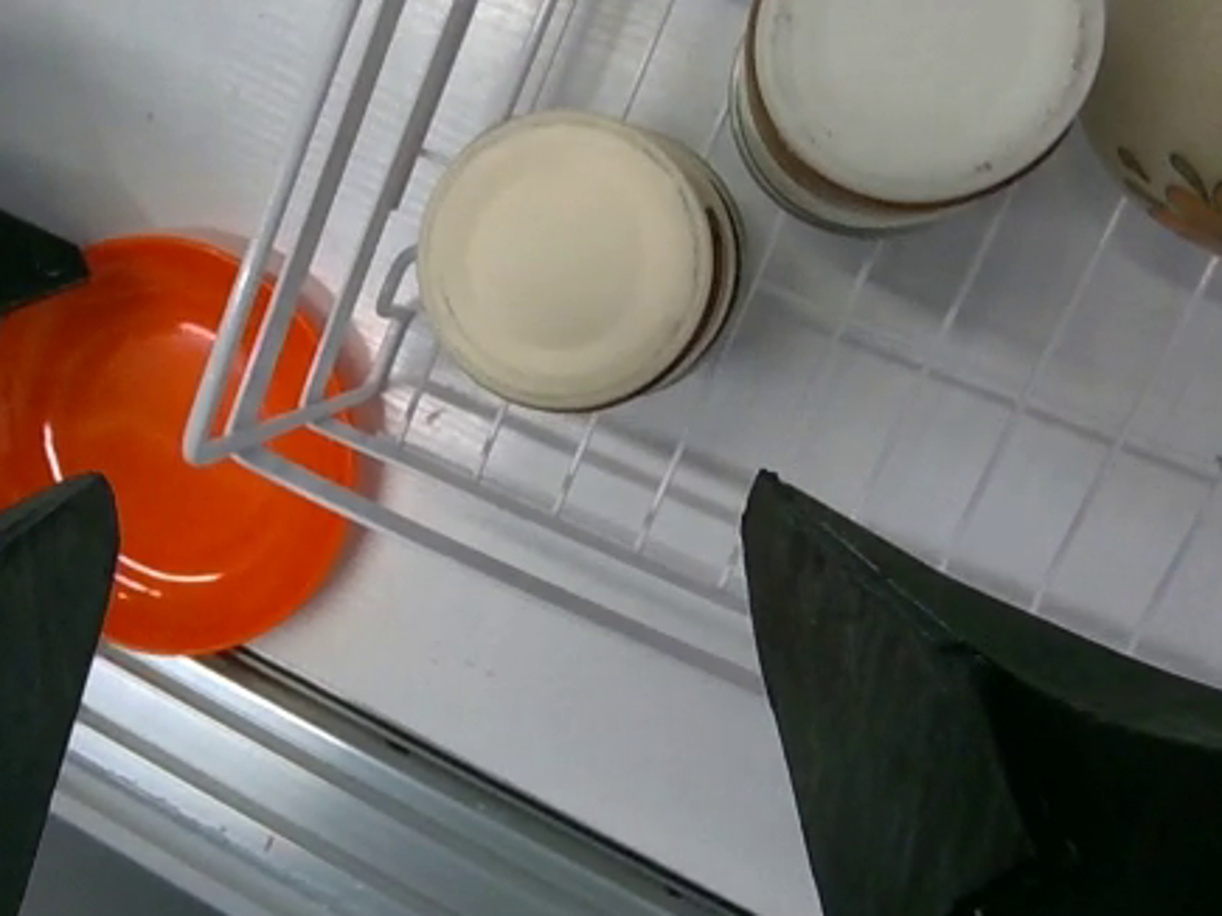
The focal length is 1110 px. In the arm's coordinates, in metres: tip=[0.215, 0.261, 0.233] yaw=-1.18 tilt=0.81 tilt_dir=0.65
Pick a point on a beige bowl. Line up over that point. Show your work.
Beige bowl: at (1212, 113)
Spot straight below the gripper: (555, 415)
Gap right in the picture ~ 0.133 m
Gap up in the picture ~ 0.064 m
Picture right, in the arm's axes = (cos(yaw), sin(yaw)) = (cos(-1.18), sin(-1.18)) = (0.381, -0.925)
Picture up, in the arm's axes = (-sin(yaw), cos(yaw)) = (0.925, 0.381)
Move = gap right * picture right + gap up * picture up = 0.133 * (0.381, -0.925) + 0.064 * (0.925, 0.381) = (0.110, -0.099) m
Goal = tip + move = (0.215, 0.261) + (0.110, -0.099) = (0.325, 0.162) m
Distance to move = sqrt(0.110**2 + (-0.099)**2) = 0.148 m
Lined up before the move (within 0.02 m)? 0.148 >= 0.02, so no
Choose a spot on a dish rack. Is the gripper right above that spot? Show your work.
Dish rack: at (1080, 408)
Spot straight below the gripper: (555, 415)
Gap right in the picture ~ 0.136 m
Gap up in the picture ~ -0.011 m
Picture right, in the arm's axes = (cos(yaw), sin(yaw)) = (cos(-1.18), sin(-1.18)) = (0.381, -0.925)
Picture up, in the arm's axes = (-sin(yaw), cos(yaw)) = (0.925, 0.381)
Move = gap right * picture right + gap up * picture up = 0.136 * (0.381, -0.925) + (-0.011) * (0.925, 0.381) = (0.042, -0.130) m
Goal = tip + move = (0.215, 0.261) + (0.042, -0.130) = (0.257, 0.131) m
Distance to move = sqrt(0.042**2 + (-0.130)**2) = 0.137 m
Lined up (within 0.02 m)? 0.137 >= 0.02, so no
